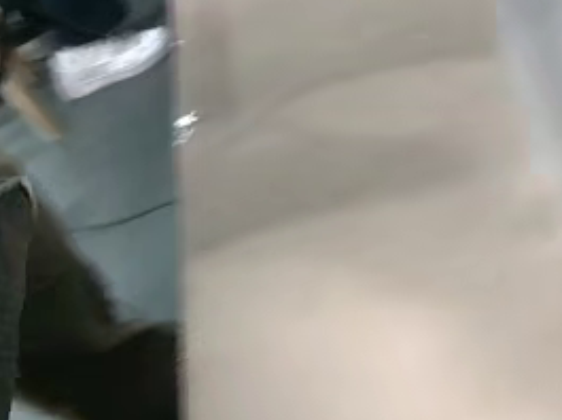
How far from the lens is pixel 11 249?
0.095 m

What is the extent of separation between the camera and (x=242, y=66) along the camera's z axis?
0.425 meters

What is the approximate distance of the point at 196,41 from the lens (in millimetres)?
460

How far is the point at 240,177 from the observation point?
14.50 inches

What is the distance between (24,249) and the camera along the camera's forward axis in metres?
0.099
